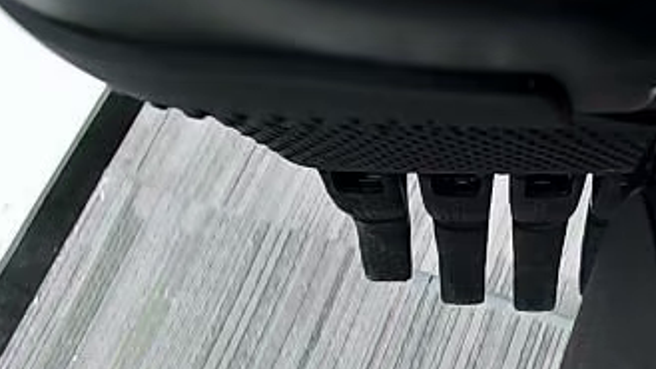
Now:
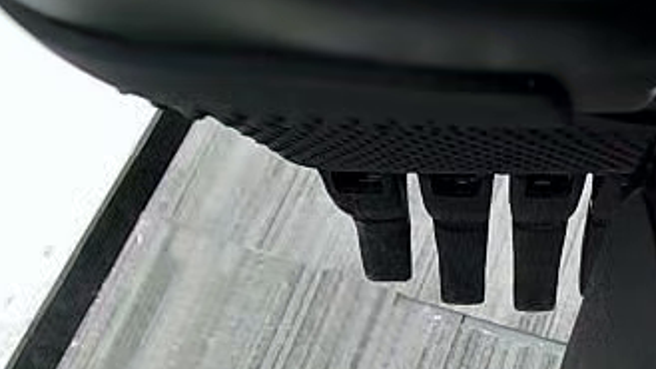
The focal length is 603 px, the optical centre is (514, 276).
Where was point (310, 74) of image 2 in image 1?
on the gripper
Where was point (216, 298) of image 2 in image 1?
[180, 258]
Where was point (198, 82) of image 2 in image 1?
on the gripper
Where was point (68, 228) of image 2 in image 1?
[27, 184]
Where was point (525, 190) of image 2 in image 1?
on the gripper
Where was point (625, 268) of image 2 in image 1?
on the gripper
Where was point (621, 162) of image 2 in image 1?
on the gripper
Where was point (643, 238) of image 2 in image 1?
on the gripper
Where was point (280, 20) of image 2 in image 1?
on the gripper
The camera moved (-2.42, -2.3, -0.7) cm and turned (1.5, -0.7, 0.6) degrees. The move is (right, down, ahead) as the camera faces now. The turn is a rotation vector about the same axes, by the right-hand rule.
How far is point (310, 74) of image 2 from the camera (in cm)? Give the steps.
Match in image 1: it moves with the camera, so can't triangulate
Depth ≈ 5.8 cm
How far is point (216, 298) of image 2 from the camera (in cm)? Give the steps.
Match in image 1: (180, 258)
Lens distortion: small
Corrected for the turn = (180, 258) rotated by (-1.5, 0.7, -0.6) degrees = (190, 277)
Parallax in x = 190 - 216 = -26 px
Pixels from centre = 190 - 514 = -324 px
Depth = (focal length × move right - pixels from centre × move ahead) / parallax = (603 × (-2.42) - (-324) × (-0.7)) / (-26) = (-1459.26 - 226.8) / (-26) = -1686.06 / (-26) = 64.8 cm
